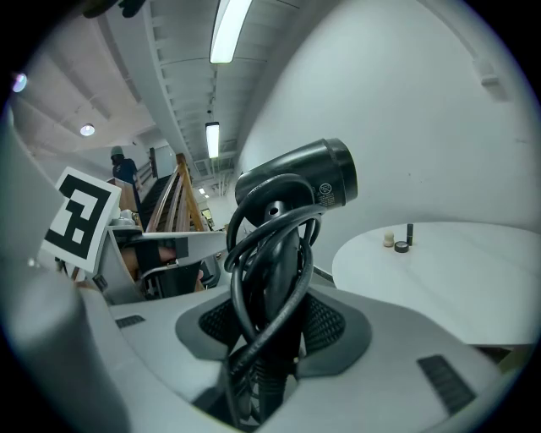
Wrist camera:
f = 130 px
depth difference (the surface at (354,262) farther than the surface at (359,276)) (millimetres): 70
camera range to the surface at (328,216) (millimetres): 1060
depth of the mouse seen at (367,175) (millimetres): not in this picture
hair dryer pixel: (300,191)
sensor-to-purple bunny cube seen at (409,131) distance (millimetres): no purple bunny cube visible
